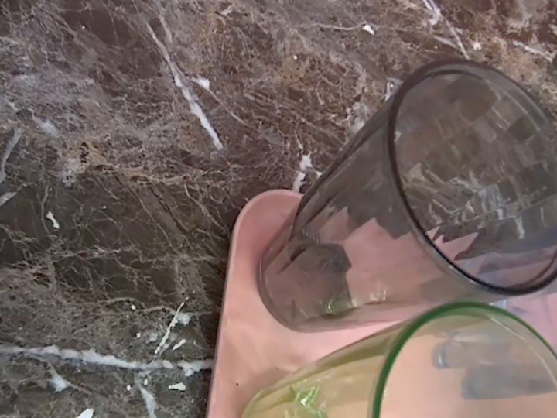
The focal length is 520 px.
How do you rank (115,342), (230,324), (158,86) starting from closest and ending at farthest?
(115,342) < (230,324) < (158,86)

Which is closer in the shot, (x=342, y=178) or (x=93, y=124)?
(x=342, y=178)

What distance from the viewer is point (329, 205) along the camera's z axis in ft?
0.716

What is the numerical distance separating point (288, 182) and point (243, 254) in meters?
0.060

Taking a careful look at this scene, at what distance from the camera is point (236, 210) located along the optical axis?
31.4 centimetres

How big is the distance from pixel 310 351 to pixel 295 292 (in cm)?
5.6

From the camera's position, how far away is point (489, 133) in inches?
8.95

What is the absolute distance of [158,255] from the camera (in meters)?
0.283

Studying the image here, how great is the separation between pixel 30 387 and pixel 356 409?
0.164 meters

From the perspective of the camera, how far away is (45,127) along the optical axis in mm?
281

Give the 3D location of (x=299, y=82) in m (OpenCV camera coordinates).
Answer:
(0.011, -0.076, 0.369)

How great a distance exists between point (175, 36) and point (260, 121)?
0.235 ft

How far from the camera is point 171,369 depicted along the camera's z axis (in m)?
0.263

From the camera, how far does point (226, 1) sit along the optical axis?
365 millimetres

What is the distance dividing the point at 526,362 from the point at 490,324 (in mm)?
20

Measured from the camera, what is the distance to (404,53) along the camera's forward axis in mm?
421

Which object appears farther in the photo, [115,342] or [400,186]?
[115,342]

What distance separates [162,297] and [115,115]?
0.102 m

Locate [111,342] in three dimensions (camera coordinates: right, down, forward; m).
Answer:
(-0.087, 0.064, 0.255)

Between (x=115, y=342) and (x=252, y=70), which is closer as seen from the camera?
(x=115, y=342)

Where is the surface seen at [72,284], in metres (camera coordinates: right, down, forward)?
(-0.107, 0.036, 0.257)

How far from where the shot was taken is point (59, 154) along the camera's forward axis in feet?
0.916

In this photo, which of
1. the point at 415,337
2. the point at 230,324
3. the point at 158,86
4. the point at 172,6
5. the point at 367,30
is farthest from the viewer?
the point at 367,30
